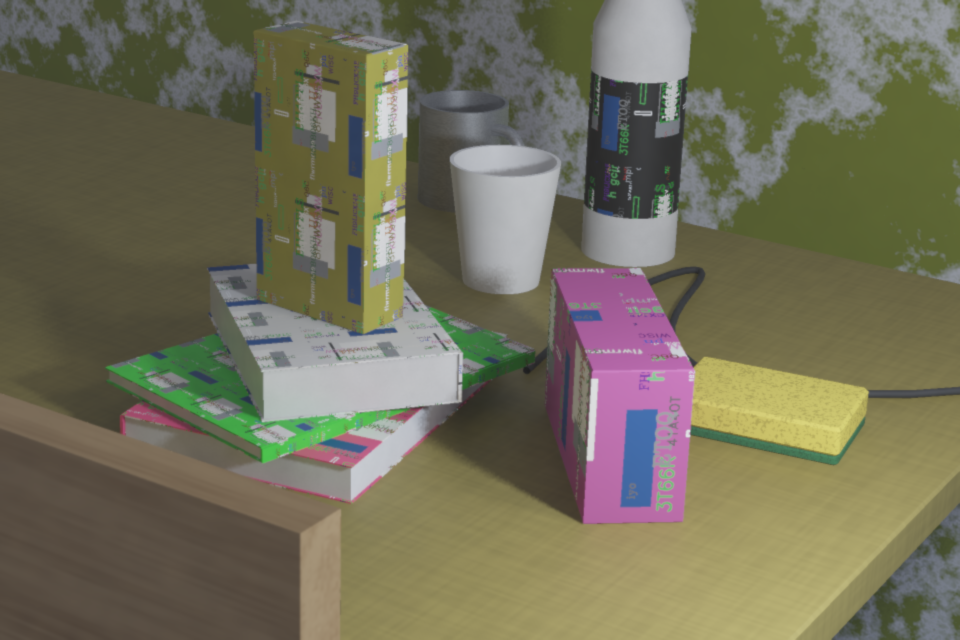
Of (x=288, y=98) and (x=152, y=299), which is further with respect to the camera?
(x=152, y=299)

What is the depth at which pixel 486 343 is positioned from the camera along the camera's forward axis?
127.7 centimetres

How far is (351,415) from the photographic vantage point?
3.819 ft

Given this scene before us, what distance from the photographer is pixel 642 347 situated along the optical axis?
1114mm

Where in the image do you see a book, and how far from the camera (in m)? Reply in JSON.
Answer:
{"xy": [329, 355], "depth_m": 1.162}

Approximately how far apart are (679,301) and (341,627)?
528 mm

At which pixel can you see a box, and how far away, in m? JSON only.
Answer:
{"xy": [330, 173], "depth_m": 1.173}

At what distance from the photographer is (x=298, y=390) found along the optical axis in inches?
45.36

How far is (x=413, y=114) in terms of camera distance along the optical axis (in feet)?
7.124

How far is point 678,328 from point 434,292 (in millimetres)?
190

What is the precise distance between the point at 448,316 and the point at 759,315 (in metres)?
0.258

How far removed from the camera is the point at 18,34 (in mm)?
2479

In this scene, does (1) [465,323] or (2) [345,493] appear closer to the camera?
(2) [345,493]

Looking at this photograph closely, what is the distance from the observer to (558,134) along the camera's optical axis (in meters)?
2.073

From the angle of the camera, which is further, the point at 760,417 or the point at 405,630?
the point at 760,417

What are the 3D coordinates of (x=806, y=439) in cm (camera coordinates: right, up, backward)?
(20.4, -7.5, -120.0)

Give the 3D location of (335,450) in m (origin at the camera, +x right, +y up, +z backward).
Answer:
(-0.086, -0.077, -1.140)

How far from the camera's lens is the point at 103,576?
622 mm

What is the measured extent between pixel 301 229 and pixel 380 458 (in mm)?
155
